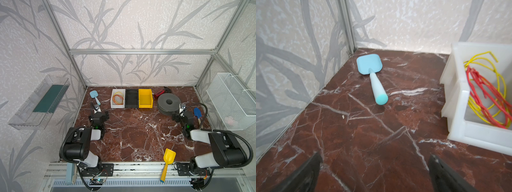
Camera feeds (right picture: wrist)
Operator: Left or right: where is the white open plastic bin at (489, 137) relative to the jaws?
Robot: right
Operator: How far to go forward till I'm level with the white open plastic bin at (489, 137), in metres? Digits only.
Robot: 0.041
